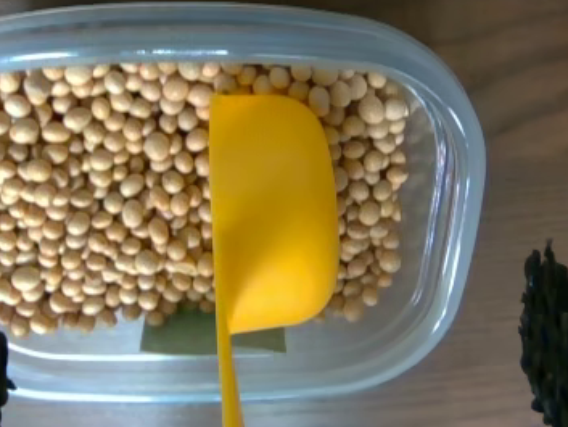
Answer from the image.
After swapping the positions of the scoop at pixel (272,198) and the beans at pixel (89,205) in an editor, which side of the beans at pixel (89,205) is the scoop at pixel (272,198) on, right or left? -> Left
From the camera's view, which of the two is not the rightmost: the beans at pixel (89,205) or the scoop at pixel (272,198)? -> The beans
